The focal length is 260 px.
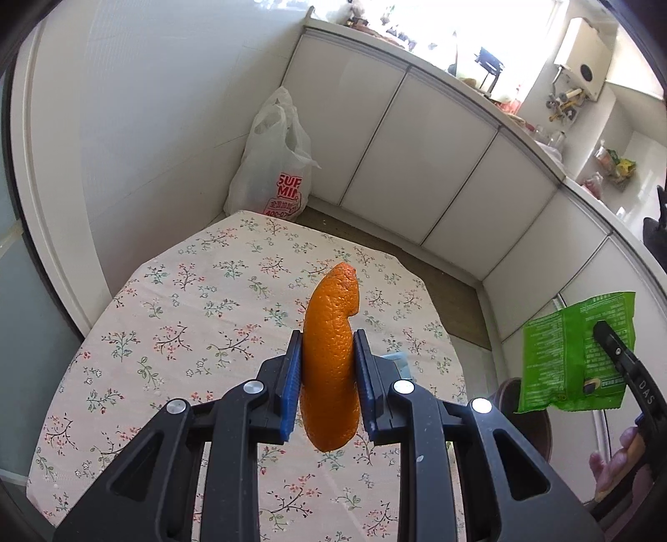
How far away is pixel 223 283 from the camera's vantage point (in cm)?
38.4

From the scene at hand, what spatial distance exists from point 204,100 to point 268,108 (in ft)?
0.983

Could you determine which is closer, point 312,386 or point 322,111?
point 312,386

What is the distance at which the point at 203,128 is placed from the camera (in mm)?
512

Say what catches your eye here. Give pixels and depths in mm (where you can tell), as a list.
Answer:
- white plastic bag (275, 167): 775 mm
- blue-and-white carton (394, 359)
- orange peel (332, 355): 99 mm
- floral table (188, 317): 319 mm

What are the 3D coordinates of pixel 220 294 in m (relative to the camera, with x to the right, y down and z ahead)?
(-0.165, 0.028, 0.367)

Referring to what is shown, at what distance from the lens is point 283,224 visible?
0.543m

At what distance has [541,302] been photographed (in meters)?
0.727

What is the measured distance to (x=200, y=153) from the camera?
0.562 meters

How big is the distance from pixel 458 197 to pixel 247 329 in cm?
95.7

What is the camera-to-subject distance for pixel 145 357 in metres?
0.253

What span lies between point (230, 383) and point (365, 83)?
95.6cm

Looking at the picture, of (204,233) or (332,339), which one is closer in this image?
(332,339)

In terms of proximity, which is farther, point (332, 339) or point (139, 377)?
point (139, 377)

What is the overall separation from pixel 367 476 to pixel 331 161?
98.6cm

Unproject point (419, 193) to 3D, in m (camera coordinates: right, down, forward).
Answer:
(0.367, -0.335, 0.959)

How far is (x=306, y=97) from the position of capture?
779mm

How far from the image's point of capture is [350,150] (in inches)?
35.33
